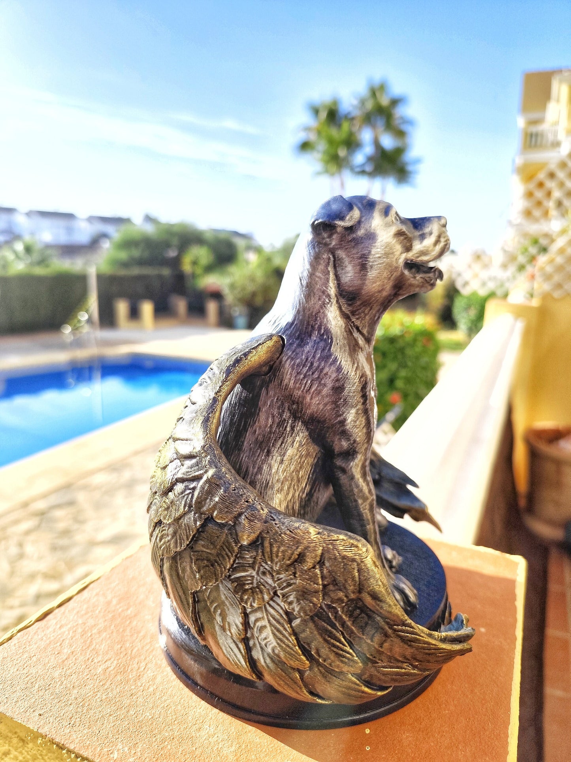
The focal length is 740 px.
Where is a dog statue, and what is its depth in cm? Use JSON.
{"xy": [293, 470], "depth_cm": 24.3}
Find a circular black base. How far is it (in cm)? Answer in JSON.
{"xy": [282, 705], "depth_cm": 24.7}
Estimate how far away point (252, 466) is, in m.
0.240
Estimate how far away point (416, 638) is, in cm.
22.2
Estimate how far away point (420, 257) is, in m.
0.242
